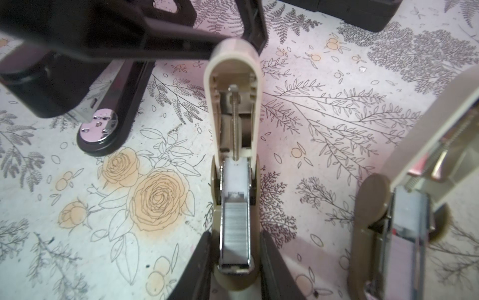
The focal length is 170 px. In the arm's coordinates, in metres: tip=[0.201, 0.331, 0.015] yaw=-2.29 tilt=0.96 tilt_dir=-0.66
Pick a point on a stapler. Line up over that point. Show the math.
Stapler: at (401, 208)
Going straight down, the gripper lands at: (234, 241)
Error right in the picture: about 0.083 m
Error up in the picture: about 0.013 m
Picture right, in the arm's axes = (cos(yaw), sin(yaw)) = (cos(-2.29), sin(-2.29)) = (-0.659, -0.752)
Picture up, in the arm's axes = (-sin(yaw), cos(yaw)) = (0.752, -0.659)
Move = error right * picture right + error up * picture up = 0.083 * (-0.659, -0.752) + 0.013 * (0.752, -0.659) = (-0.045, -0.071) m
Goal = tip + move = (0.201, 0.331) + (-0.045, -0.071) = (0.156, 0.260) m
Distance to move = sqrt((-0.045)^2 + (-0.071)^2) = 0.084 m
Already lined up (within 0.02 m)? 0.084 >= 0.02, so no
